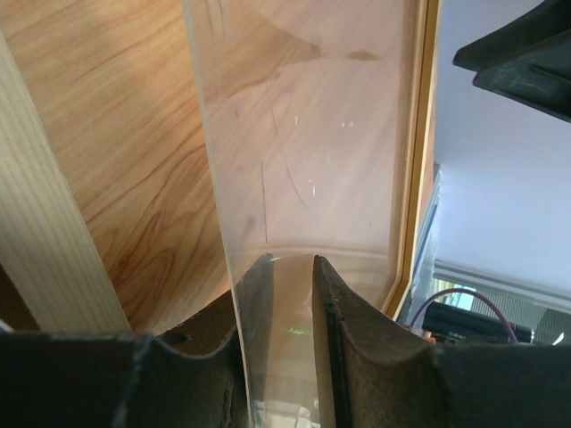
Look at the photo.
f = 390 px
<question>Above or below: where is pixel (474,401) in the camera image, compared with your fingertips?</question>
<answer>below</answer>
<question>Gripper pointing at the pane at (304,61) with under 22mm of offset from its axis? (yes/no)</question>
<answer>no</answer>
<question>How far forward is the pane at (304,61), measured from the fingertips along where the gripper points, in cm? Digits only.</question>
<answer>7.6</answer>
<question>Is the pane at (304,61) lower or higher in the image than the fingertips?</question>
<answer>higher</answer>
